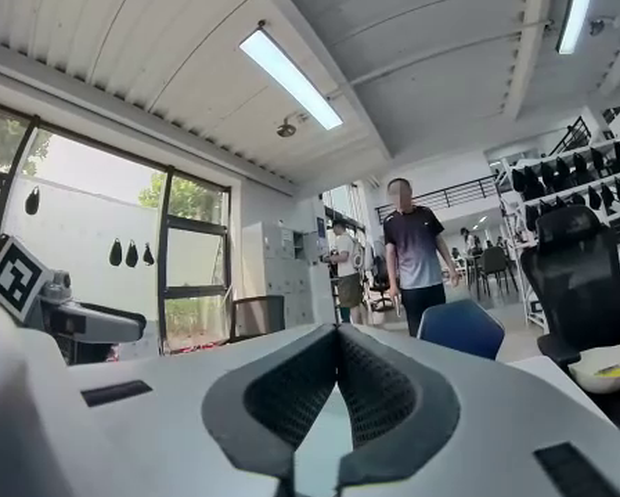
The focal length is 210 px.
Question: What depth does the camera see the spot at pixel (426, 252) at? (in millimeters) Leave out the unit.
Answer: 1493

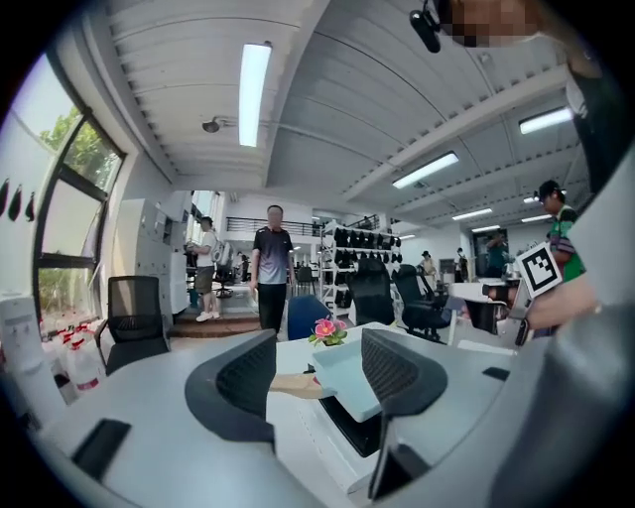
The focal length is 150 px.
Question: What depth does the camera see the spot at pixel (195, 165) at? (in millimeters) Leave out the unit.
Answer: 2142

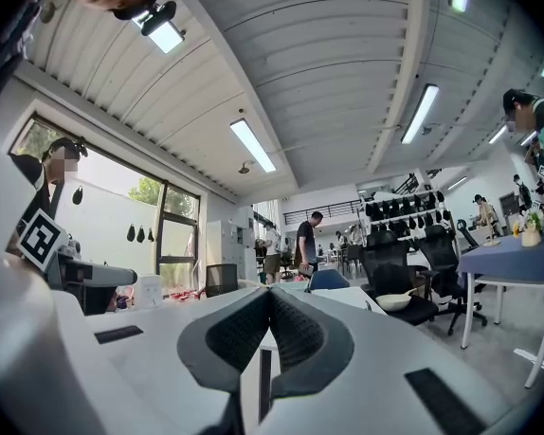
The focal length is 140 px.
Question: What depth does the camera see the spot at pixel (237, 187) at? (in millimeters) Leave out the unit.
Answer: 3923

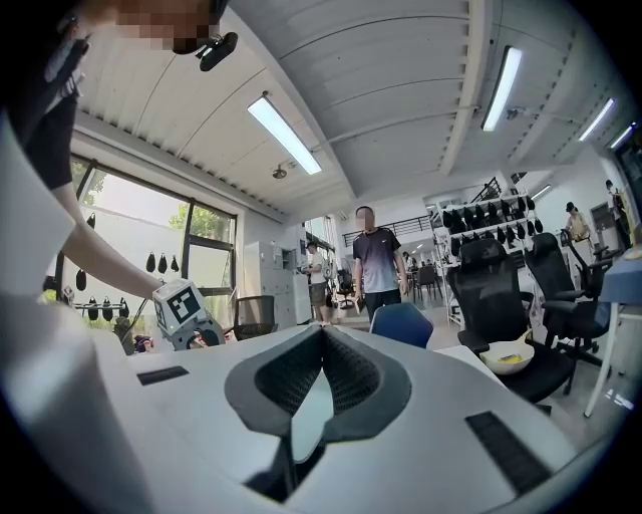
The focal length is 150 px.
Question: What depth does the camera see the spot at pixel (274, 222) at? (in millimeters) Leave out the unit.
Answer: 3674

